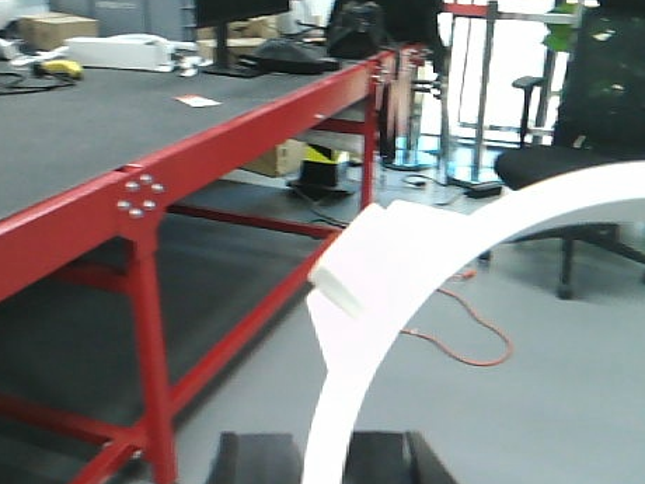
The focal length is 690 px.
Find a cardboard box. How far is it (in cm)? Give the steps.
Position in the image: (46, 30)
Opposite edges: (20, 31), (97, 31)
Size in the image = 97 - 20 = 77 px
True size ≈ 25.3 cm
Depth = focal length · true size / size in the image = 690 · 25.3 / 77 = 226.7 cm
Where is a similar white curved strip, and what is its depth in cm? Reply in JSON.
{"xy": [383, 298], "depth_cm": 9.6}
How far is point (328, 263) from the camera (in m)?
0.167
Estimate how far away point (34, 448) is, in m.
1.738
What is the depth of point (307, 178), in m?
3.456
